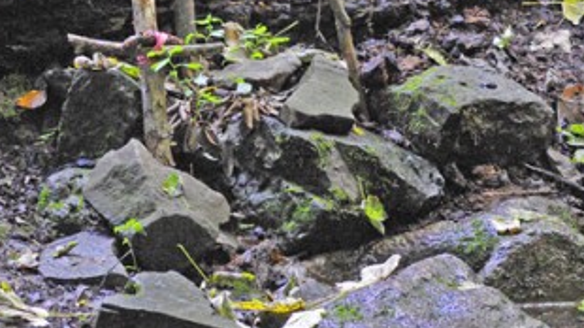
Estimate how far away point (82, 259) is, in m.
5.500
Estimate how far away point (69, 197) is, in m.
6.020
